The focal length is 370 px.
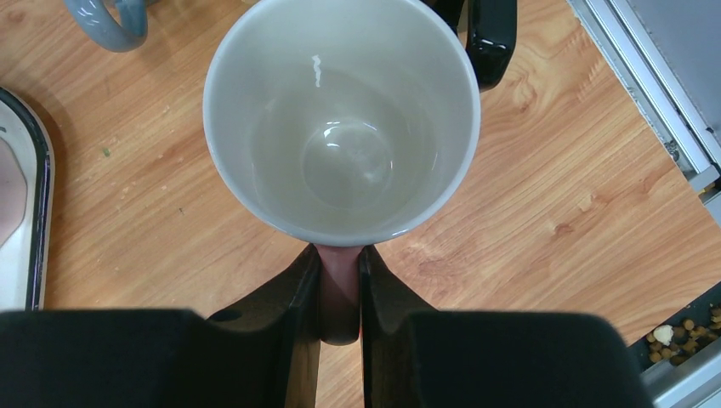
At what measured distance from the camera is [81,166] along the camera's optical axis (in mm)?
209

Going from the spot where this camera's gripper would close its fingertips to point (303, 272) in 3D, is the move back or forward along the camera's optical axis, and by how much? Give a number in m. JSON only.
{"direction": "back", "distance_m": 0.043}

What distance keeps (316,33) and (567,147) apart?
0.556 feet

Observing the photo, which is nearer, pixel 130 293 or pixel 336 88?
pixel 336 88

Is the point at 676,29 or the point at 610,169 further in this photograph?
the point at 676,29

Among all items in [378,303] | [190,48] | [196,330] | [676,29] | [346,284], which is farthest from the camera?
[676,29]

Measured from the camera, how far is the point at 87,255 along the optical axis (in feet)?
0.694

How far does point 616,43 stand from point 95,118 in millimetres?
323

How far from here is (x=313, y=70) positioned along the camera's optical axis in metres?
0.134

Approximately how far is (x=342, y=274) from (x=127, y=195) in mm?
159

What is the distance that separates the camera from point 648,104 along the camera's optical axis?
0.242m

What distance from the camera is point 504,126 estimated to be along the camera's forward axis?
21.5 cm

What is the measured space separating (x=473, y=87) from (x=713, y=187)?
0.249 meters

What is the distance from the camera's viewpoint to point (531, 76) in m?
0.214

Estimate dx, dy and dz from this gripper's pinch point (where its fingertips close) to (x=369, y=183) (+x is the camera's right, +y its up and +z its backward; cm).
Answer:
(1.1, 2.7, 0.0)

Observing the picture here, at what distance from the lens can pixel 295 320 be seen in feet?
0.235

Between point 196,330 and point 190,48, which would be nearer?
point 196,330

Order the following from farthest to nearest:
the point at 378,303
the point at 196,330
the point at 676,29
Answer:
1. the point at 676,29
2. the point at 378,303
3. the point at 196,330

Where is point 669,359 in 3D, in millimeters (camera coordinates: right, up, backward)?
(207, -104, -240)

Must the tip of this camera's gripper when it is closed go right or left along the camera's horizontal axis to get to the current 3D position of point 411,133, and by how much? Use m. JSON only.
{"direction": "right", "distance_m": 0.027}

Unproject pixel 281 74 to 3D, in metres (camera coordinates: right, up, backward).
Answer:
(-0.026, 0.045, -0.128)

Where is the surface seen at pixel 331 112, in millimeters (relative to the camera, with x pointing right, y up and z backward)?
(-10, 36, -147)

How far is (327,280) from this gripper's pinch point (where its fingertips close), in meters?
0.027

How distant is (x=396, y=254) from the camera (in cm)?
21.7

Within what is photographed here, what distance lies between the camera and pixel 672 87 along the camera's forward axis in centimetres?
26.5

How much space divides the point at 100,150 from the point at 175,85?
58 mm

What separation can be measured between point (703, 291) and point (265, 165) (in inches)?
10.65
